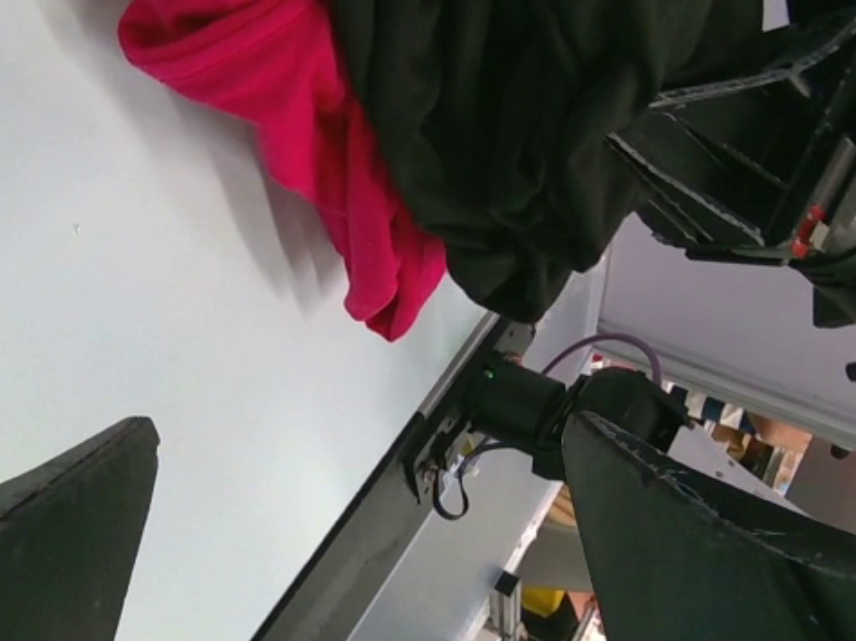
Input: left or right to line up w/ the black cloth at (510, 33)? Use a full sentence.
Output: To reach the black cloth at (510, 33), the hand has to go right.
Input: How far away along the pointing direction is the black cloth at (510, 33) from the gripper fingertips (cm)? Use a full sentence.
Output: Looking down the gripper's axis, the fingertips are behind the black cloth at (510, 33) by 12.7 centimetres.
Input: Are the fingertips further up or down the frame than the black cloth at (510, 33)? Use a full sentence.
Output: In the frame, the fingertips appear further down.
